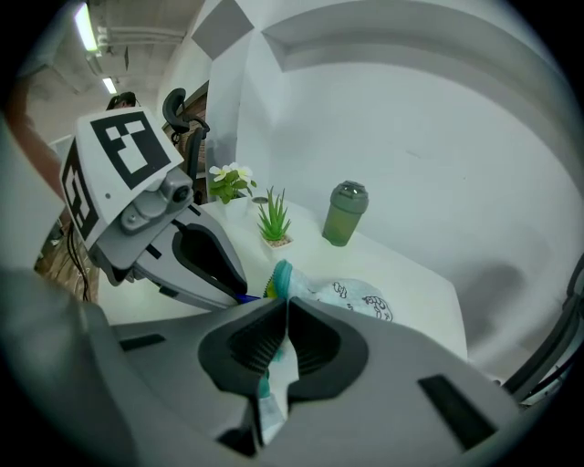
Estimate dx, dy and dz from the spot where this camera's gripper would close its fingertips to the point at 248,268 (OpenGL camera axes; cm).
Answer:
(-7.0, -1.7, -13.4)

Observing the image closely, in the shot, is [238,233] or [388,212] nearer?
[238,233]

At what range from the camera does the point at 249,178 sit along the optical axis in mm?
325

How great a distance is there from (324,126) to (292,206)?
329 millimetres

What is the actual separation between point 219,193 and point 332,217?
26.7 centimetres

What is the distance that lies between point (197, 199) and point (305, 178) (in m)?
0.565

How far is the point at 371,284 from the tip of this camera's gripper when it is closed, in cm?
23.0

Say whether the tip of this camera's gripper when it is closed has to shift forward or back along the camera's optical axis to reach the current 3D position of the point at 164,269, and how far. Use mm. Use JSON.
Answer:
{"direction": "back", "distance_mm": 26}

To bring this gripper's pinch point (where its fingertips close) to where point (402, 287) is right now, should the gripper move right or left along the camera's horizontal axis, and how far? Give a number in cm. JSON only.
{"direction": "right", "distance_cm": 25.8}

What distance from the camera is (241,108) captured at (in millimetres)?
413

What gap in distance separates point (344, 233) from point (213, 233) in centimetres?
27.8

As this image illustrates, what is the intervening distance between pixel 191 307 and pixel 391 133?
2.062ft

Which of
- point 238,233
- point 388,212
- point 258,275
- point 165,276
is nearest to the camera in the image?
point 165,276

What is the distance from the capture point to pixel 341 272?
0.880 ft

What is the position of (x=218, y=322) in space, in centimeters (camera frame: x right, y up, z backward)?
(-4.0, -5.1, -6.2)

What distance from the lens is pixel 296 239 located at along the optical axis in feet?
1.112

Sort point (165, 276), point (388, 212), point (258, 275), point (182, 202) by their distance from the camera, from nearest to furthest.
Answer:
1. point (165, 276)
2. point (182, 202)
3. point (258, 275)
4. point (388, 212)

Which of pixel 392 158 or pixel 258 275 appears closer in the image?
pixel 258 275

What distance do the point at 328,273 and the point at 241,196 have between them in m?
0.278

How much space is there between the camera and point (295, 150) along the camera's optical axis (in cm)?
54.4

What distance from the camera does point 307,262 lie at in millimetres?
279

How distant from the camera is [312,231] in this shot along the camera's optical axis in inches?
15.05

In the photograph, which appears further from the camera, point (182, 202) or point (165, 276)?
point (182, 202)

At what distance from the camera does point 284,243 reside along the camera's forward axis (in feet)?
0.799

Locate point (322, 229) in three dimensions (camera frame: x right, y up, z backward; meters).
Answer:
(0.093, 0.003, -0.397)

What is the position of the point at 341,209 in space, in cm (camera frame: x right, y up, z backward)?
(11.0, 4.6, -28.7)

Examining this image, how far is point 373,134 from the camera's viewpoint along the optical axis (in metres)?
0.347
